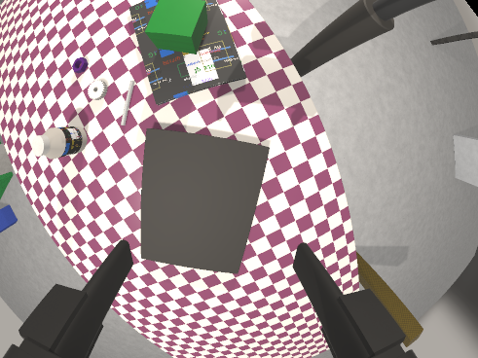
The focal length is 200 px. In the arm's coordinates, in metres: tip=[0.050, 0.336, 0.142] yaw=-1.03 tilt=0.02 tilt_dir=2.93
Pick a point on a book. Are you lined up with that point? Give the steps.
Book: at (186, 67)
Going straight down, the gripper lands at: (215, 177)
Error right in the image ≈ -0.046 m
Error up in the image ≈ 0.164 m
Image right, in the arm's axes = (cos(yaw), sin(yaw)) = (cos(-1.03), sin(-1.03)) = (0.515, -0.857)
Image up, in the arm's axes = (-sin(yaw), cos(yaw)) = (0.857, 0.515)
Move = error right × image right + error up × image up = -0.046 × (0.515, -0.857) + 0.164 × (0.857, 0.515) = (0.117, 0.124) m
Goal = tip + move = (0.050, 0.336) + (0.117, 0.124) = (0.167, 0.460) m
Distance to move = √(0.117² + 0.124²) = 0.170 m
Lined up (within 0.02 m)? 0.170 ≥ 0.02, so no
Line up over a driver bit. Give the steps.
Driver bit: at (127, 102)
Going straight down, the gripper lands at: (215, 177)
Error right in the image ≈ -0.140 m
Error up in the image ≈ 0.116 m
Image right, in the arm's axes = (cos(yaw), sin(yaw)) = (cos(-1.03), sin(-1.03)) = (0.515, -0.857)
Image up, in the arm's axes = (-sin(yaw), cos(yaw)) = (0.857, 0.515)
Move = error right × image right + error up × image up = -0.140 × (0.515, -0.857) + 0.116 × (0.857, 0.515) = (0.027, 0.180) m
Goal = tip + move = (0.050, 0.336) + (0.027, 0.180) = (0.077, 0.516) m
Distance to move = √(0.027² + 0.180²) = 0.182 m
Lined up before the move (within 0.02 m)? 0.182 ≥ 0.02, so no
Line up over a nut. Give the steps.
Nut: at (78, 63)
Going straight down, the gripper lands at: (215, 177)
Error right in the image ≈ -0.248 m
Error up in the image ≈ 0.210 m
Image right, in the arm's axes = (cos(yaw), sin(yaw)) = (cos(-1.03), sin(-1.03)) = (0.515, -0.857)
Image up, in the arm's axes = (-sin(yaw), cos(yaw)) = (0.857, 0.515)
Move = error right × image right + error up × image up = -0.248 × (0.515, -0.857) + 0.210 × (0.857, 0.515) = (0.052, 0.321) m
Goal = tip + move = (0.050, 0.336) + (0.052, 0.321) = (0.102, 0.657) m
Distance to move = √(0.052² + 0.321²) = 0.325 m
Lined up before the move (within 0.02 m)? 0.325 ≥ 0.02, so no
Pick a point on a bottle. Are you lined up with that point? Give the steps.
Bottle: at (59, 142)
Going straight down, the gripper lands at: (215, 177)
Error right in the image ≈ -0.228 m
Error up in the image ≈ 0.065 m
Image right, in the arm's axes = (cos(yaw), sin(yaw)) = (cos(-1.03), sin(-1.03)) = (0.515, -0.857)
Image up, in the arm's axes = (-sin(yaw), cos(yaw)) = (0.857, 0.515)
Move = error right × image right + error up × image up = -0.228 × (0.515, -0.857) + 0.065 × (0.857, 0.515) = (-0.062, 0.229) m
Goal = tip + move = (0.050, 0.336) + (-0.062, 0.229) = (-0.012, 0.565) m
Distance to move = √((-0.062)² + 0.229²) = 0.237 m
Lined up (within 0.02 m)? 0.237 ≥ 0.02, so no
